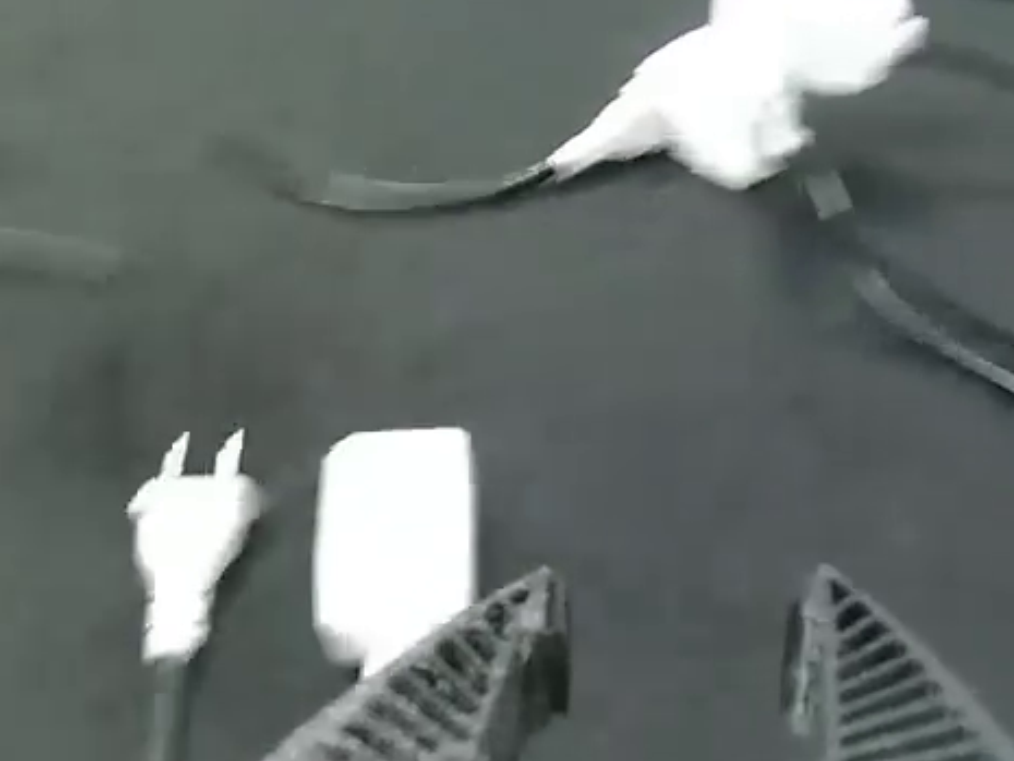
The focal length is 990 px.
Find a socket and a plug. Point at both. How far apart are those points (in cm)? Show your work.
Socket: at (395, 537), depth ~ 21.0 cm
Plug: at (186, 537), depth ~ 22.4 cm
Difference across the image ~ 5.0 cm
Depth difference = 22.4 - 21.0 = 1.4 cm
Straight-line distance = sqrt(difference across the image**2 + depth difference**2) = sqrt(5.0**2 + 1.4**2) = 5.2 cm
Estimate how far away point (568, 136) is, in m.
0.322
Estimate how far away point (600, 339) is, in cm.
26.7
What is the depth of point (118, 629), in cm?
21.5
